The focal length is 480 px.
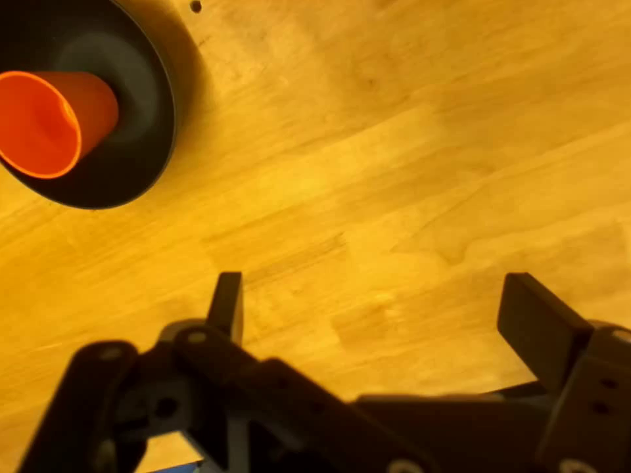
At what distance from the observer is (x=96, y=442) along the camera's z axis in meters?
0.08

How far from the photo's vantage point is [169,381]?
109mm

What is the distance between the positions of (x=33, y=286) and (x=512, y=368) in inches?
20.37

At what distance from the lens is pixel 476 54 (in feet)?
1.23

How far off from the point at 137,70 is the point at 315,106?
154 millimetres

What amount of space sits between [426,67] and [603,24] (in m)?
0.12

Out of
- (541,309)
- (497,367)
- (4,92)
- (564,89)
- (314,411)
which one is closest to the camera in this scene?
(314,411)

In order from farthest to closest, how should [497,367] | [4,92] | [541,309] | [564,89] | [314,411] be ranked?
[497,367]
[564,89]
[4,92]
[541,309]
[314,411]

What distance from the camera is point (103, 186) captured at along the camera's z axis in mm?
408

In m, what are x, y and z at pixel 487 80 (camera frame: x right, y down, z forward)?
(0.132, -0.121, 0.383)

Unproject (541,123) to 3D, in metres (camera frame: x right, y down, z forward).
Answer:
(0.177, -0.089, 0.393)

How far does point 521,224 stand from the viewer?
0.43 meters

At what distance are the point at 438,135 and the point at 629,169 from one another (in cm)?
15.1

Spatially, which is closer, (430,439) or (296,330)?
(430,439)

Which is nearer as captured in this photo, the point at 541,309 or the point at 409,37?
the point at 541,309

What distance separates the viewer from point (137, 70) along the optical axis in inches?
15.77

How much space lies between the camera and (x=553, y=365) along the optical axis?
0.443 ft

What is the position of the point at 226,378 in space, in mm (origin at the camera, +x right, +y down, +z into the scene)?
(-18, 28, 94)

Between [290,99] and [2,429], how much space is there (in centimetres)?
60.2

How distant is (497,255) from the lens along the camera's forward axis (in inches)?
17.56

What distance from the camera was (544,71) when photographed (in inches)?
14.81

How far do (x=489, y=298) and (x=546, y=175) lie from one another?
0.12 metres

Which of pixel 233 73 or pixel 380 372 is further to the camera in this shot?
pixel 380 372
